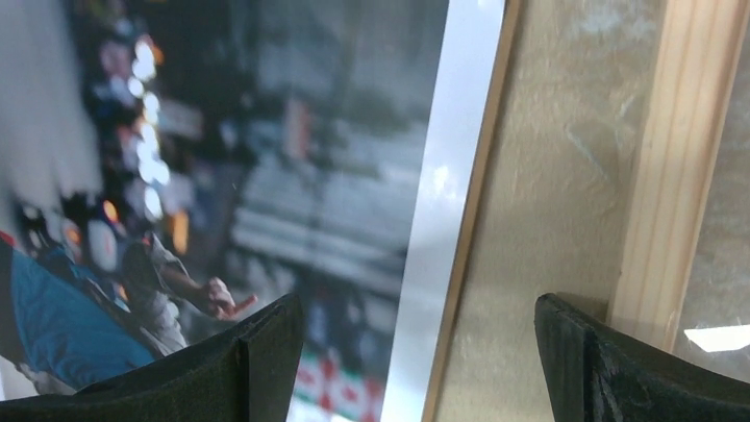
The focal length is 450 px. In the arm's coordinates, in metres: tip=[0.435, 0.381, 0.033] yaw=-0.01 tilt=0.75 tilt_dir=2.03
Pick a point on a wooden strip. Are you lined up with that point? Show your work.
Wooden strip: at (706, 23)
Spot straight below the gripper: (434, 292)
Gap right in the picture ≈ 0.073 m
Gap up in the picture ≈ 0.081 m
Picture right, in the arm's axes = (cos(yaw), sin(yaw)) = (cos(-0.01), sin(-0.01)) = (1.000, -0.010)
Picture up, in the arm's axes = (-sin(yaw), cos(yaw)) = (0.010, 1.000)
Move = gap right × picture right + gap up × picture up = 0.073 × (1.000, -0.010) + 0.081 × (0.010, 1.000) = (0.074, 0.080) m
New position = tip + move = (0.435, 0.381) + (0.074, 0.080) = (0.509, 0.461) m
Length of the move = √(0.074² + 0.080²) = 0.109 m
Lined up (within 0.02 m)? 0.109 ≥ 0.02, so no
